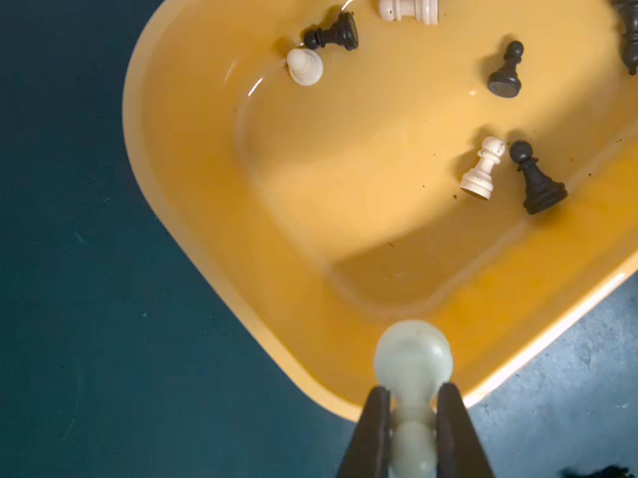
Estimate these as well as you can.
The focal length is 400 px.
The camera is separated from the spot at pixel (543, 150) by seventeen centimetres.
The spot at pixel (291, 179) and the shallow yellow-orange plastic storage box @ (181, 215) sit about six centimetres from each other.
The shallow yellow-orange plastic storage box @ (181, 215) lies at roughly fifteen centimetres from the camera.
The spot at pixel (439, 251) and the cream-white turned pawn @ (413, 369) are ten centimetres apart.
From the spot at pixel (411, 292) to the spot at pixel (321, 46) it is twelve centimetres.
